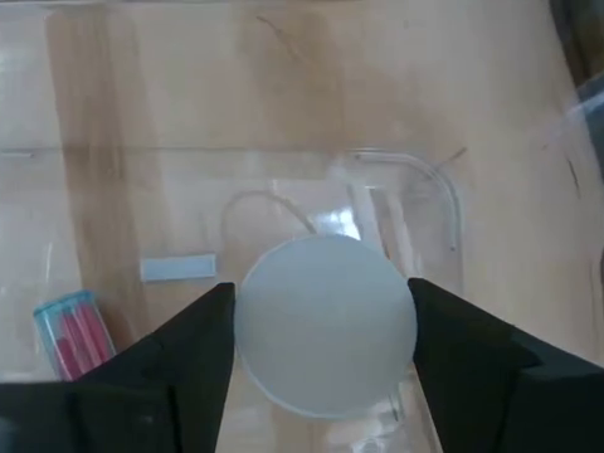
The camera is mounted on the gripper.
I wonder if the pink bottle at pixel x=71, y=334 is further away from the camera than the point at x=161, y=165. no
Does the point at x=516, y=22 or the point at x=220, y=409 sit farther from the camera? point at x=516, y=22
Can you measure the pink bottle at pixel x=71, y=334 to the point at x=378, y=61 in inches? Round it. 7
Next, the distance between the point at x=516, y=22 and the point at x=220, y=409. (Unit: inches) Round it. 8
